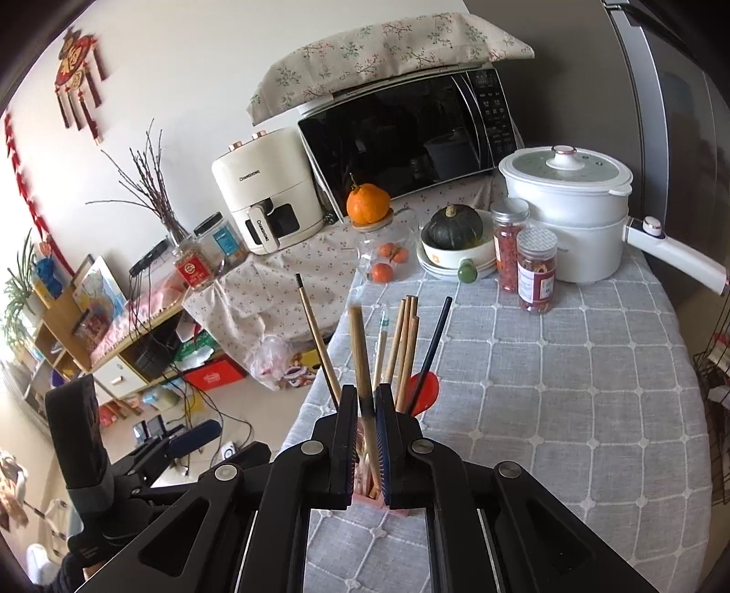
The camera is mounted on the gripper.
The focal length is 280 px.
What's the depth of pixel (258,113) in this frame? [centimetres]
36.6 centimetres.

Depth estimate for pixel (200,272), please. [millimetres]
661 millimetres.

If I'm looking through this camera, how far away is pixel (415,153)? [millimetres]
504 millimetres.

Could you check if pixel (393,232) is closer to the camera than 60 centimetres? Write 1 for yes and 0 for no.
1

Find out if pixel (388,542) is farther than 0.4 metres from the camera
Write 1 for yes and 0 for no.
0

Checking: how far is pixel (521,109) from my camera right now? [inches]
20.5 inches.

